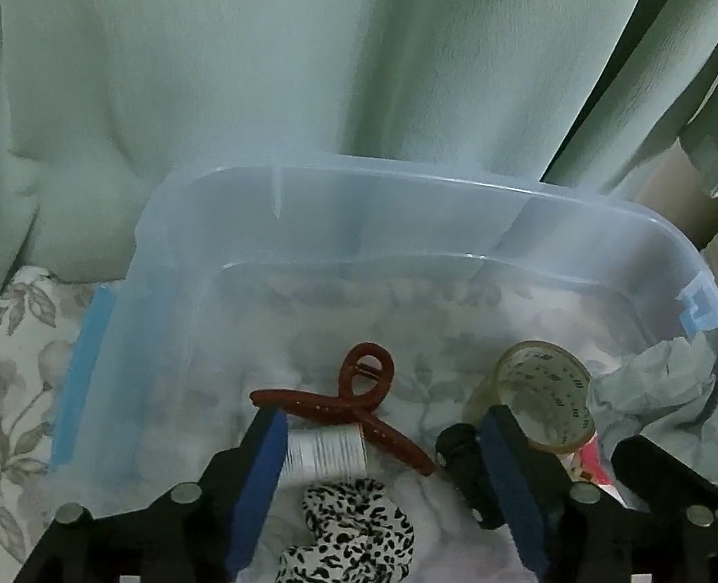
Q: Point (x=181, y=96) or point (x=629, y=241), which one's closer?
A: point (x=181, y=96)
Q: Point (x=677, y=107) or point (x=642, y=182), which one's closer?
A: point (x=677, y=107)
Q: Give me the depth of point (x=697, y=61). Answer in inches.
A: 6.0in
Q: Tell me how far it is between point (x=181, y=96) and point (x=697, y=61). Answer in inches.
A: 11.4in
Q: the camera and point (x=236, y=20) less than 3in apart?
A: no
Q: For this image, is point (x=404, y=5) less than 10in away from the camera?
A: yes
